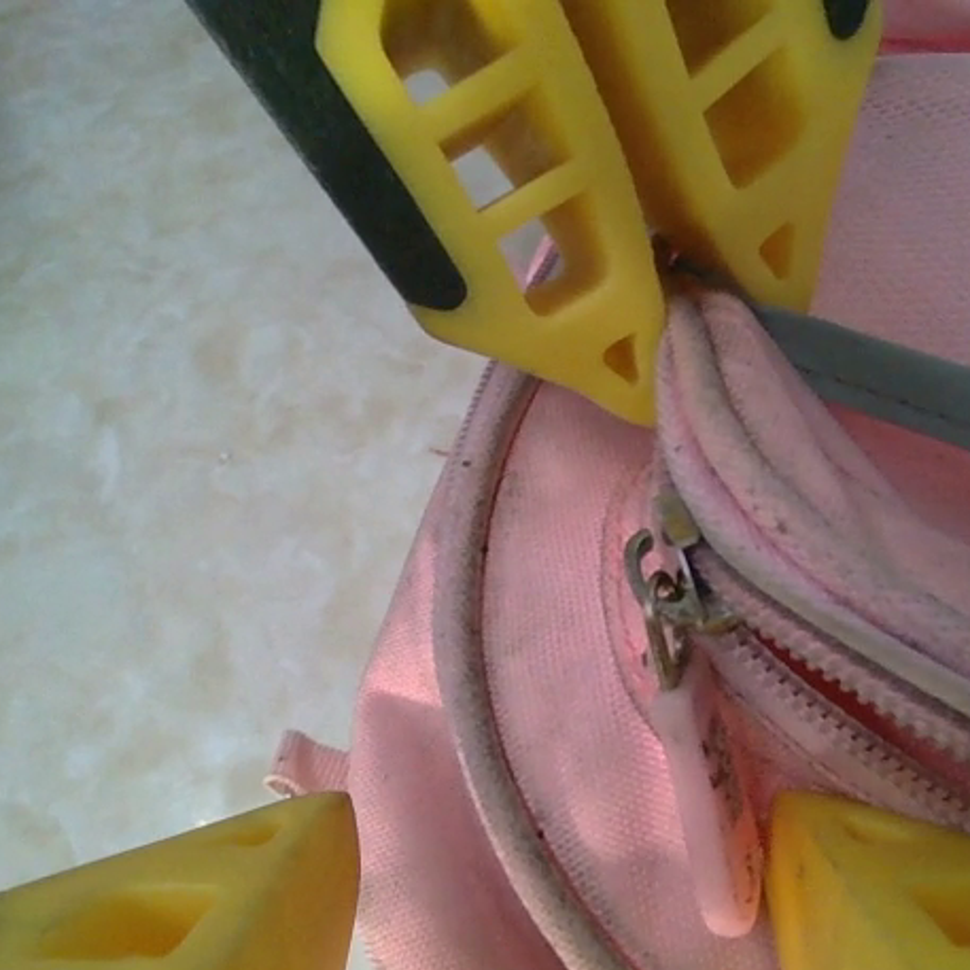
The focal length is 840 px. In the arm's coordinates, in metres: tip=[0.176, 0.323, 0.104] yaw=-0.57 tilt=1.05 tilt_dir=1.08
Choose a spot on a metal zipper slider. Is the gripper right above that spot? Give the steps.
Metal zipper slider: at (671, 599)
Spot straight below the gripper: (569, 840)
Gap right in the image ≈ 0.013 m
Gap up in the image ≈ 0.014 m
Image right, in the arm's axes = (cos(yaw), sin(yaw)) = (cos(-0.57), sin(-0.57)) = (0.842, -0.540)
Image up, in the arm's axes = (-sin(yaw), cos(yaw)) = (0.540, 0.842)
Move = gap right × image right + gap up × image up = 0.013 × (0.842, -0.540) + 0.014 × (0.540, 0.842) = (0.019, 0.005) m
Goal = tip + move = (0.176, 0.323) + (0.019, 0.005) = (0.195, 0.328) m
Length of the move = √(0.019² + 0.005²) = 0.01965 m
Lined up (within 0.02 m)? 0.01965 < 0.02, so yes
